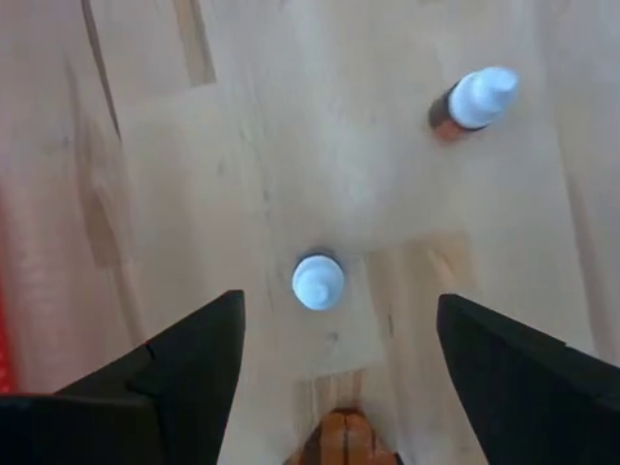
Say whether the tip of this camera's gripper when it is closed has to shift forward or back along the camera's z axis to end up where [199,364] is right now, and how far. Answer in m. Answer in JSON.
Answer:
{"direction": "back", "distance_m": 0.037}

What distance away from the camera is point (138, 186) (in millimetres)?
171

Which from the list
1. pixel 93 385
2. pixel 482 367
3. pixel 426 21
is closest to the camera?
pixel 93 385

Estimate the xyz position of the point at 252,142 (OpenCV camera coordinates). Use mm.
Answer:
(-24, -37, 171)

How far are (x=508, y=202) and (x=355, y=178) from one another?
64 mm

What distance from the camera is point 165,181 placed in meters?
0.171

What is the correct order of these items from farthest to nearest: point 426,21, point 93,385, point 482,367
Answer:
point 426,21 → point 482,367 → point 93,385

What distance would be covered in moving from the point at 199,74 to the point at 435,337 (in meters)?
0.146

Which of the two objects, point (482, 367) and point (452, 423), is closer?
point (482, 367)

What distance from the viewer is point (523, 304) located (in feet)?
0.576

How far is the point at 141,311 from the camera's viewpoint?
174mm

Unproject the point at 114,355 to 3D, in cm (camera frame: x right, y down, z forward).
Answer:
(-8.3, 5.2, 17.5)

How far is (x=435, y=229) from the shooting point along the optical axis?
6.83 inches

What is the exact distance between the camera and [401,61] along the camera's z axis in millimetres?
170

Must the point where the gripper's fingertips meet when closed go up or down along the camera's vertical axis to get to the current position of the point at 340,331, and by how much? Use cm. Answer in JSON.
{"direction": "down", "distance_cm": 2.1}

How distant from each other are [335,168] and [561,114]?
0.095m

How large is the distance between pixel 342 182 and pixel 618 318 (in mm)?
130

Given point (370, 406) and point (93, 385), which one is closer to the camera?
point (93, 385)

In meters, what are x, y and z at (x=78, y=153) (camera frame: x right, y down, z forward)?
(-0.095, -0.033, 0.170)

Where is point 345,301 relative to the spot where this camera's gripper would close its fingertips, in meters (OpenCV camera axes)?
(0.006, 0.008, 0.065)

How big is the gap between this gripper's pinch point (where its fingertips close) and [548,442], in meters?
0.054

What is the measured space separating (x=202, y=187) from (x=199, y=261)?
3.0 centimetres

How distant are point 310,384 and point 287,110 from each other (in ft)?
0.375

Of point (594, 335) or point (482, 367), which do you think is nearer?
point (482, 367)

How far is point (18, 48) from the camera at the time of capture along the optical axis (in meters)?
0.168

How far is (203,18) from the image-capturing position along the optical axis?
0.168 meters

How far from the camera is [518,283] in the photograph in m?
0.175
